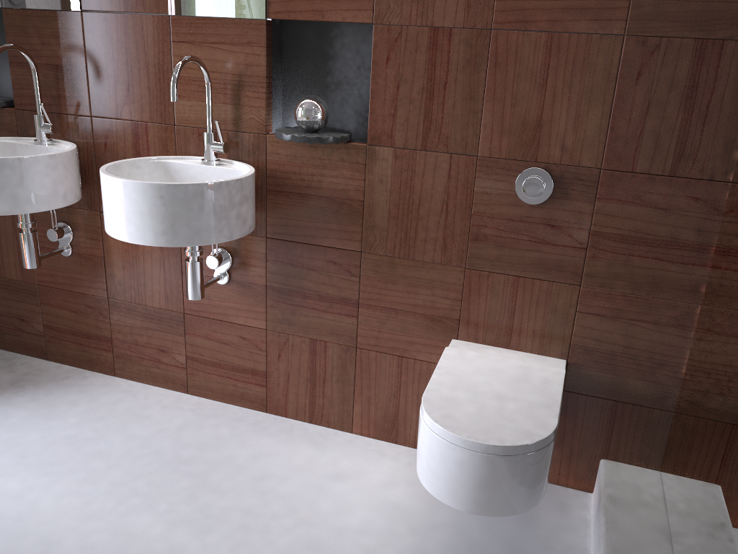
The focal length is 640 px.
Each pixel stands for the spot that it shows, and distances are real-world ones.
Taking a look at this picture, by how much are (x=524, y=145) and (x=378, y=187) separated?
1.39ft

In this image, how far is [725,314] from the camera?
1.39 m

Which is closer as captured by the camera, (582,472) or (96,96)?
(582,472)

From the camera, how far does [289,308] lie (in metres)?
2.06

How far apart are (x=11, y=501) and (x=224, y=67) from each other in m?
1.35

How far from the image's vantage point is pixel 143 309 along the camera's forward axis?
2255 mm

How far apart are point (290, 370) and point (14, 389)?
40.0 inches

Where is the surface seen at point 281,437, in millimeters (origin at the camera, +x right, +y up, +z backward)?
(-286, -524, -2090)

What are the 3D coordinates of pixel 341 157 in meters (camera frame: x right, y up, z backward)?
(-0.08, 0.34, -1.84)

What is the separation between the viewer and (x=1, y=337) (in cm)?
253

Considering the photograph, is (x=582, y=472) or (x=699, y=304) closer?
(x=699, y=304)

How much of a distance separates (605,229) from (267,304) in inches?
41.5

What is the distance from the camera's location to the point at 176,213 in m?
1.62

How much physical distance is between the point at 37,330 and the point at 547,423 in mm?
1965

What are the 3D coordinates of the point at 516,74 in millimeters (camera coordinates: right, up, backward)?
(374, 513, -1620)

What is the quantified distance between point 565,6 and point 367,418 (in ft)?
4.37

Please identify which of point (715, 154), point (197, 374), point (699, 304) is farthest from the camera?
point (197, 374)

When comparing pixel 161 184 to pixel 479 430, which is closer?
pixel 479 430

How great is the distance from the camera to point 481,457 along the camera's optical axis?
136cm

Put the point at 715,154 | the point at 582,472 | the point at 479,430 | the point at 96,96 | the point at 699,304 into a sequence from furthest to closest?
the point at 96,96
the point at 582,472
the point at 699,304
the point at 715,154
the point at 479,430

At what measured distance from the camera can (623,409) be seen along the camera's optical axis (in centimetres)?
179

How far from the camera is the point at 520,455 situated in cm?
137

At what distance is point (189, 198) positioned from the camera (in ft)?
5.31
